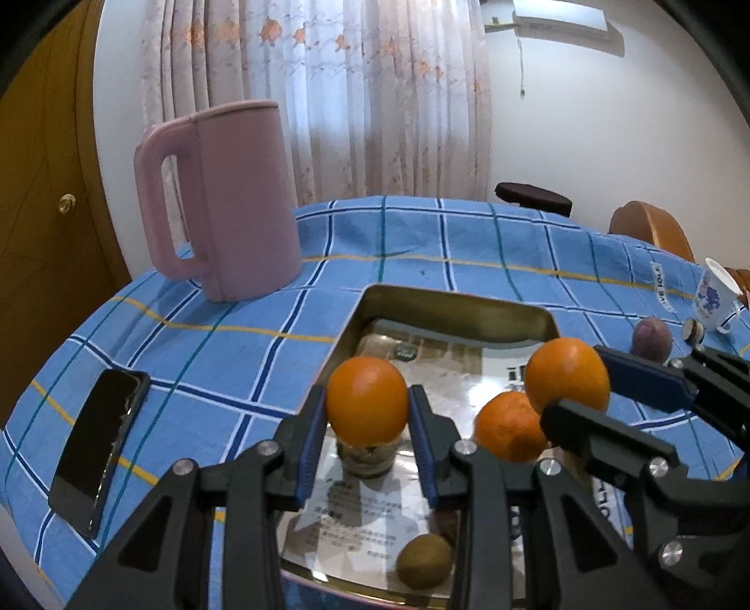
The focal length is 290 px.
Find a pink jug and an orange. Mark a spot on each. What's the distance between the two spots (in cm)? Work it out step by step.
Pink jug: pixel (235, 187), depth: about 23.8 cm
Orange: pixel (365, 397), depth: about 10.4 cm
Offset across the image: about 20.4 cm
Depth offset = 23.8 - 10.4 = 13.4 cm
Total distance = sqrt(offset across the image^2 + depth offset^2) = sqrt(20.4^2 + 13.4^2) = 24.4 cm
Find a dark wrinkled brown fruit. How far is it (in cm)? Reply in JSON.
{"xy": [423, 564], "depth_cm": 8.6}
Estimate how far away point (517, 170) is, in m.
1.989
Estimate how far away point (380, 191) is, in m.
1.295
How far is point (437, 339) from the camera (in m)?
0.233
